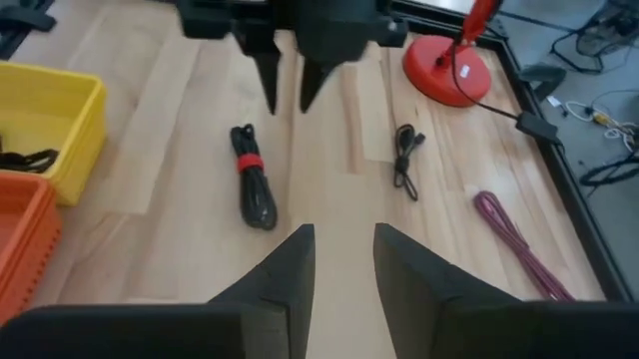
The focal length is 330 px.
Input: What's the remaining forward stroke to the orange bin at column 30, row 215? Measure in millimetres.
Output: 105 millimetres
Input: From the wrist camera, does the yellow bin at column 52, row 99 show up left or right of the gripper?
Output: left
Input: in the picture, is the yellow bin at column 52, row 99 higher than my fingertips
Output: yes
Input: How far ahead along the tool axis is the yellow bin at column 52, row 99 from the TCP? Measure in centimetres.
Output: 22.7 centimetres
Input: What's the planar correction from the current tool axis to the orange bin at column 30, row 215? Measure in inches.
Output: 8.3 inches left / 1.8 inches down
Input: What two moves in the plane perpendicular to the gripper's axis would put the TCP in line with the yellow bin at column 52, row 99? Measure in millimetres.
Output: 270 millimetres left / 21 millimetres up
